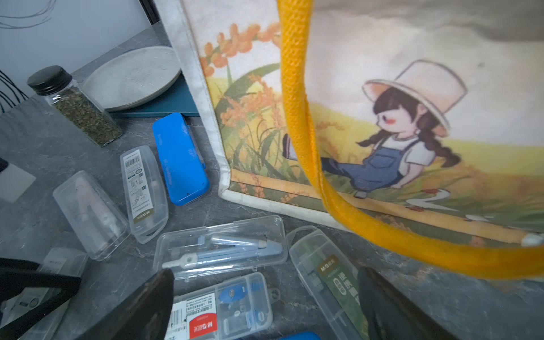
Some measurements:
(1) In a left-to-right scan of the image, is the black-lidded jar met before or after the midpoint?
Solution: Before
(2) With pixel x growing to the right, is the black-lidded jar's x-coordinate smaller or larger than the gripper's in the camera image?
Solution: Smaller
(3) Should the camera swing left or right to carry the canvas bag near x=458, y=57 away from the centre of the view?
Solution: Left
